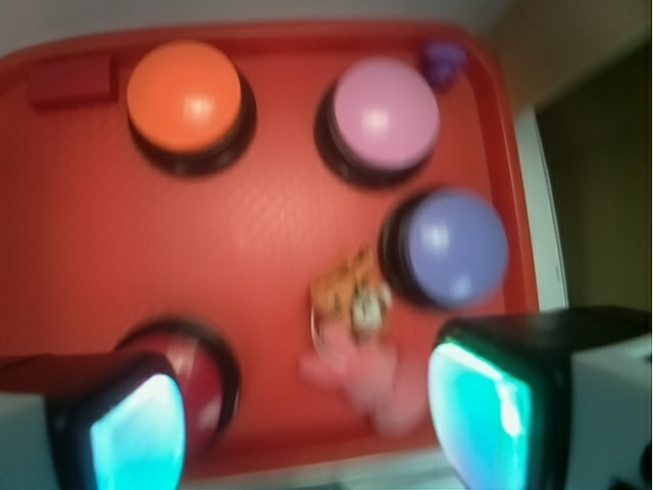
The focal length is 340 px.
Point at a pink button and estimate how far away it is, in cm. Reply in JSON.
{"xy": [386, 114], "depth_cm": 20.7}
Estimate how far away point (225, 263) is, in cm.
21.9
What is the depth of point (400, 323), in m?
0.23
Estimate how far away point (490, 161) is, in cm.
24.6
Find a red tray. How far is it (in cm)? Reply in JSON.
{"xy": [114, 242], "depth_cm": 21.2}
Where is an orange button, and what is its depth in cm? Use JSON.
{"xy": [185, 86], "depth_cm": 19.7}
